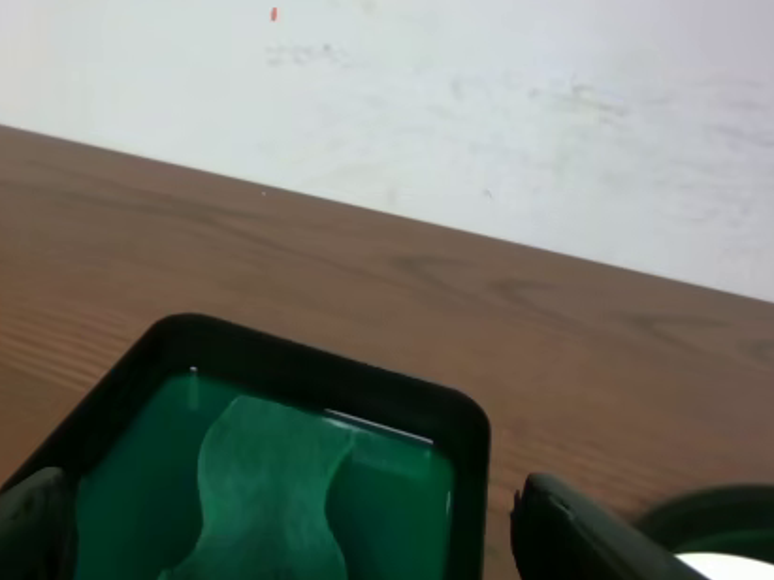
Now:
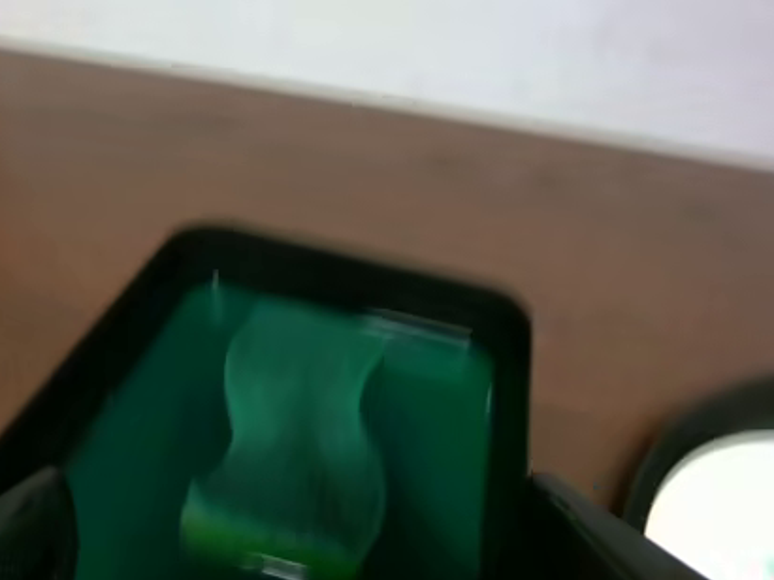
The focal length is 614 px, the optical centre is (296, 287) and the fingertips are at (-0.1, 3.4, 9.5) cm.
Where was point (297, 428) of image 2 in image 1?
[265, 523]
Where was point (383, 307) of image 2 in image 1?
[353, 406]
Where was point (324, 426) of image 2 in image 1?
[292, 522]
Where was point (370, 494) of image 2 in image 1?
out of view
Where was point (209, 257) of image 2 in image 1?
[189, 343]
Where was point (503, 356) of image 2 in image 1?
[463, 462]
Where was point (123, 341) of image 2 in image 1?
[102, 425]
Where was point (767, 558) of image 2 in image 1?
out of view
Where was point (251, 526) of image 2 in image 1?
out of view
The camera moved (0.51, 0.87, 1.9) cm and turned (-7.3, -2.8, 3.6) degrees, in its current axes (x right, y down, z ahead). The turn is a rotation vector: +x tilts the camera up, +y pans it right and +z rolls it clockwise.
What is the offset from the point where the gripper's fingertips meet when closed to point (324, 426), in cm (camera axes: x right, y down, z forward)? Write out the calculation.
Same point in image 1: (292, 522)
Lens distortion: small
Corrected for the turn = (292, 522) rotated by (7.3, 2.8, -3.6) degrees = (333, 435)
Disparity in x = 333 - 324 = 9 px, too small to triangulate
Estimated depth ≈ 25.0 cm
Right of the camera = (x - centre x) * depth / focal length = (324 - 296) * 25.0 / 614 = 1.1 cm
Down from the camera = (y - centre y) * depth / focal length = (426 - 287) * 25.0 / 614 = 5.7 cm
Offset = (right, down, depth) - fingertips = (1.1, 5.7, 25.0) - (-0.1, 3.4, 9.5) = (1.2, 2.3, 15.5) cm
Would closing now pinch that exact spot? no
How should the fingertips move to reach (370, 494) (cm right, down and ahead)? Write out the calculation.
Same point in image 1: out of view, so can't triangulate
Estimated depth ≈ 22.8 cm
Right of the camera = (x - centre x) * depth / focal length = (370 - 296) * 22.8 / 614 = 2.7 cm
Down from the camera = (y - centre y) * depth / focal length = (494 - 287) * 22.8 / 614 = 7.7 cm
Offset = (right, down, depth) - fingertips = (2.7, 7.7, 22.8) - (-0.1, 3.4, 9.5) = (2.8, 4.3, 13.3) cm
Would closing now pinch that exact spot? no
